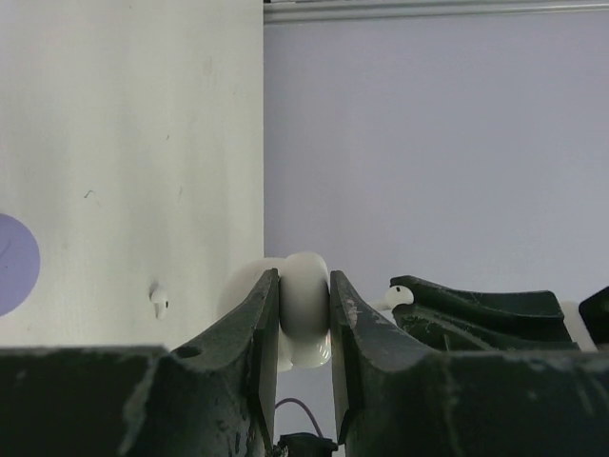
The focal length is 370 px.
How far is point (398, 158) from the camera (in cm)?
76.2
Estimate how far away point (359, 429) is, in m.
0.07
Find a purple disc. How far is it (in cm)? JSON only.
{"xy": [20, 252], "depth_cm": 17.4}
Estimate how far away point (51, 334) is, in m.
0.22
